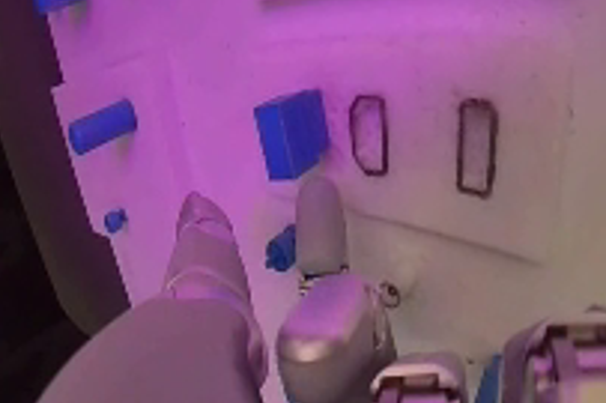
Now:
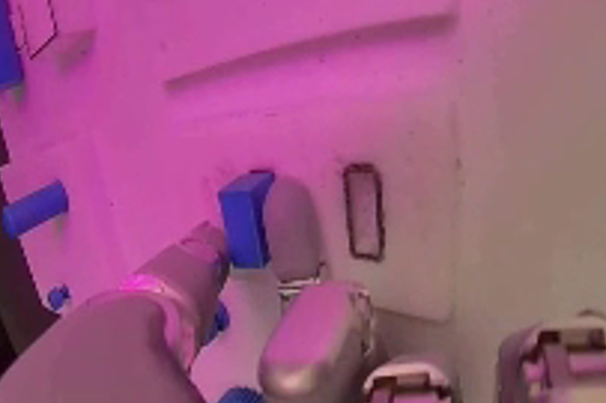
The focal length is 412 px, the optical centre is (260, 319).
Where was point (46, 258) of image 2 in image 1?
[104, 181]
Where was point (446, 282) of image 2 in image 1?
[547, 225]
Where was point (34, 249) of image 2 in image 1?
[88, 171]
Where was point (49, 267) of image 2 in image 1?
[106, 190]
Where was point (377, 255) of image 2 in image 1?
[484, 191]
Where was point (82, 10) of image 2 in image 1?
out of view
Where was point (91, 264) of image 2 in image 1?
[155, 185]
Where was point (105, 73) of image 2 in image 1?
out of view
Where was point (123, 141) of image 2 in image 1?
[207, 59]
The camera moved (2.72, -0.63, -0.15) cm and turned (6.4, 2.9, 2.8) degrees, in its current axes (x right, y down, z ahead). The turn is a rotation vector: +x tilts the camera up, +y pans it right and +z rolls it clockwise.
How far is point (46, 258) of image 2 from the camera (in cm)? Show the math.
Same point in image 1: (104, 181)
Lens distortion: too large to triangulate
Depth by eye ~ 28.6 cm
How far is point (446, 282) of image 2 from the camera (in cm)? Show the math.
Same point in image 1: (547, 225)
Lens distortion: too large to triangulate
Depth by eye ~ 11.8 cm
